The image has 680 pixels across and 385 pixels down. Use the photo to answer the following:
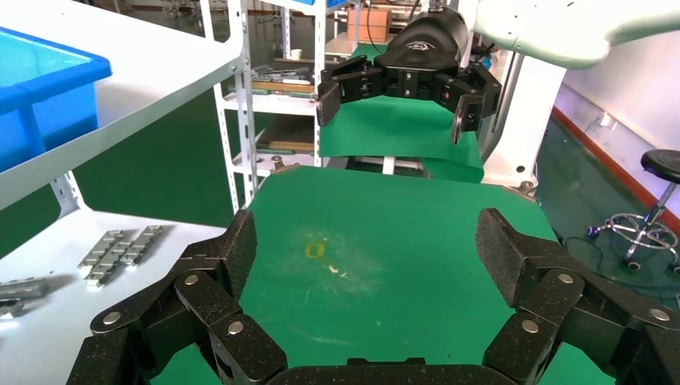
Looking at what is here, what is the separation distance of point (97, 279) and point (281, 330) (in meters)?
0.42

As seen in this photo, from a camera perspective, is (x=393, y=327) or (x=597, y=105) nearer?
(x=393, y=327)

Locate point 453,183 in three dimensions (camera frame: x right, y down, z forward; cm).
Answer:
(27.4, -3.3, 84.9)

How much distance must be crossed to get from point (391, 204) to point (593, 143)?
3913 millimetres

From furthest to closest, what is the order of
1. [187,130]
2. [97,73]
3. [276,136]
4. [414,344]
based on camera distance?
[187,130], [276,136], [414,344], [97,73]

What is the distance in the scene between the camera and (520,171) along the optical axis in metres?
2.24

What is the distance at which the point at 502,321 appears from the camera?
0.53 meters

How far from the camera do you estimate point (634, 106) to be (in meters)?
3.24

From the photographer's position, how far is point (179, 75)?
49.8cm

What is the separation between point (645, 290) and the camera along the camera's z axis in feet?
6.77

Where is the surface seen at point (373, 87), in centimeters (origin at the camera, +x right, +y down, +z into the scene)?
(3.1, -10.4, 33.3)

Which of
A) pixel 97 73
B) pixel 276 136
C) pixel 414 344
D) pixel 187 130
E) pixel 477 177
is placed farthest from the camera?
pixel 187 130

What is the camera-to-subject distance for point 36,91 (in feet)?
0.82

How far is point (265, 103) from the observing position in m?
1.85

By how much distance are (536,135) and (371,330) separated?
6.647 ft

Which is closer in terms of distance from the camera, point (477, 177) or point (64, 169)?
point (64, 169)

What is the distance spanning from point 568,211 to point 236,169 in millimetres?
2502

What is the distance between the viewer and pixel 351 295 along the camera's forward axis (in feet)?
1.81

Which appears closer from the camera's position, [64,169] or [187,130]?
[64,169]

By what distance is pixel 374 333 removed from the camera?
1.641ft

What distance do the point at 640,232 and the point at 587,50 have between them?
7.718ft

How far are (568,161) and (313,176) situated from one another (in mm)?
3456

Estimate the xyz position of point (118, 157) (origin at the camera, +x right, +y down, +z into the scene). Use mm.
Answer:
(-1796, -316, 2794)
